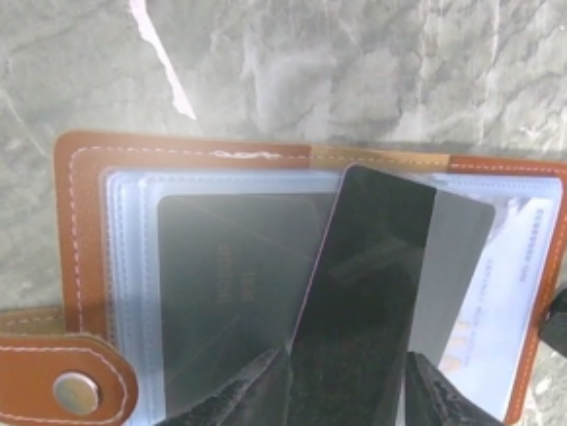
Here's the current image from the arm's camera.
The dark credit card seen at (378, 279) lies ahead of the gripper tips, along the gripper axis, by 25 mm.
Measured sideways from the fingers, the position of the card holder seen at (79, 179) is 63 mm left.
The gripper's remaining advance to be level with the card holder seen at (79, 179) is 13 mm.
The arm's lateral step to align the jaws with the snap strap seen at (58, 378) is 64 mm left.
